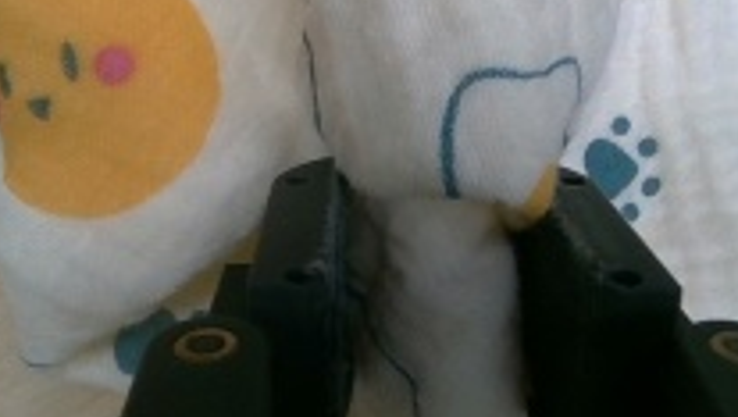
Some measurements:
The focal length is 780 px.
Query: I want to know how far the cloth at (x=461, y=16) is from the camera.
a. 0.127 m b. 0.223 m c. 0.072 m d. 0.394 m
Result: c
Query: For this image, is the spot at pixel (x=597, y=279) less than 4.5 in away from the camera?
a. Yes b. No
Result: a
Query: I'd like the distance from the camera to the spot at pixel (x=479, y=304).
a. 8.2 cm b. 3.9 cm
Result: a
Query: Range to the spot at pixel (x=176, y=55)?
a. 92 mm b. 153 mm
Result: a
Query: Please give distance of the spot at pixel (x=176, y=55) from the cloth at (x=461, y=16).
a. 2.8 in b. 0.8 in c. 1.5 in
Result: c
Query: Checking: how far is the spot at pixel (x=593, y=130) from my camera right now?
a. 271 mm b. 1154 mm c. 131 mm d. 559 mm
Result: c
